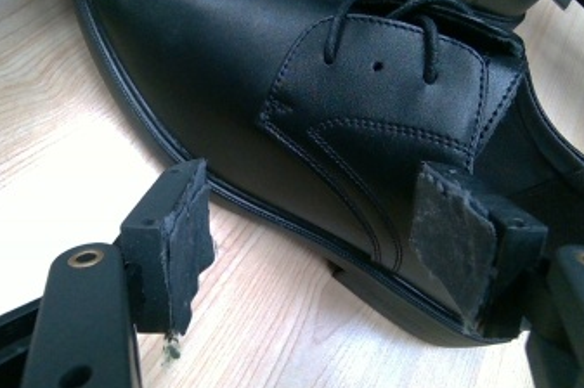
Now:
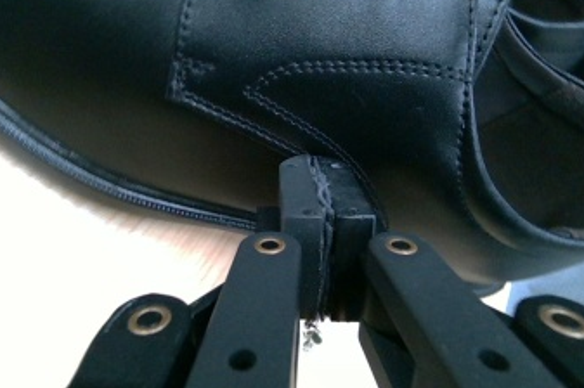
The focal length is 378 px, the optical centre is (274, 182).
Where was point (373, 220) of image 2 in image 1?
on the gripper
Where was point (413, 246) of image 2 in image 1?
on the gripper
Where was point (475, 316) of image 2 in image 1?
on the gripper
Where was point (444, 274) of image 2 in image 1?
on the gripper
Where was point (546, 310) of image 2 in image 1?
on the gripper
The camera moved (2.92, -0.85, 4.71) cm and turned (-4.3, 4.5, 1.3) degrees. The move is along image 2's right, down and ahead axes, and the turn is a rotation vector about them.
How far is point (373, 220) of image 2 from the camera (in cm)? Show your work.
In image 1: it moves with the camera, so can't triangulate
Depth ~ 8.4 cm
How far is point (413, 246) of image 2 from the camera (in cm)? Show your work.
In image 1: it moves with the camera, so can't triangulate
Depth ~ 7.5 cm
